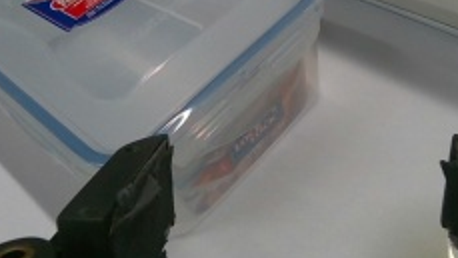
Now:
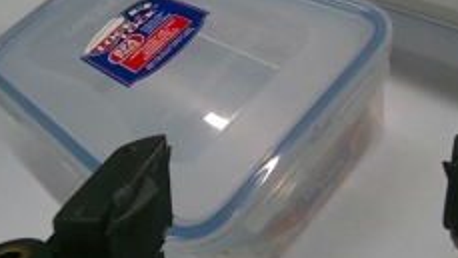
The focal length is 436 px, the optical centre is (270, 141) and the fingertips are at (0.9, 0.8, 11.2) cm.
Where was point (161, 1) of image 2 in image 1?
out of view
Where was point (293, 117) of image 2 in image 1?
[222, 62]
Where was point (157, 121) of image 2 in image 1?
[92, 62]
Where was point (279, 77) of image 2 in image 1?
[213, 27]
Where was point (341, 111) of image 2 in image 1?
[269, 59]
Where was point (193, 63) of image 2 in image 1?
[132, 13]
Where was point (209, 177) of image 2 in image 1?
[135, 113]
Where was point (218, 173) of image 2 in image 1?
[145, 110]
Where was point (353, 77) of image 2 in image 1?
[282, 29]
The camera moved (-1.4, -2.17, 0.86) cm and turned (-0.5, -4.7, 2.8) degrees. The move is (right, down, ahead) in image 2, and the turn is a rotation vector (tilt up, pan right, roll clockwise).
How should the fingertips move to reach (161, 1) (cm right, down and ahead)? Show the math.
Match in image 1: out of view, so can't triangulate
Depth by eye ≈ 21.5 cm
Right of the camera = (x - centre x) × depth / focal length = (161 - 270) × 21.5 / 436 = -5.4 cm
Down from the camera = (y - centre y) × depth / focal length = (1 - 141) × 21.5 / 436 = -6.9 cm
Offset = (right, down, depth) - fingertips = (-5.4, -6.9, 21.5) - (0.9, 0.8, 11.2) = (-6.3, -7.7, 10.3) cm
Would closing now pinch that exact spot? no
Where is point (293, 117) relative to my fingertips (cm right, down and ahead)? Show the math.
Match in image 1: (222, 62)
Lens distortion: small
With the camera's turn undone = (222, 62) rotated by (0.5, 4.7, -2.8) degrees = (254, 60)
Shift in y = 60 - 117 = -57 px
Pixels from centre = 60 - 141 = -81 px
Depth = (focal length × move down - pixels from centre × move ahead) / shift = (436 × (-2.17) - (-81) × 0.86) / (-57) = (-946.12 - (-69.66)) / (-57) = -876.46 / (-57) = 15.4 cm
Right of the camera = (x - centre x) × depth / focal length = (293 - 270) × 15.4 / 436 = 0.8 cm
Down from the camera = (y - centre y) × depth / focal length = (117 - 141) × 15.4 / 436 = -0.8 cm
Offset = (right, down, depth) - fingertips = (0.8, -0.8, 15.4) - (0.9, 0.8, 11.2) = (-0.1, -1.6, 4.2) cm
Would closing now pinch that exact spot? no
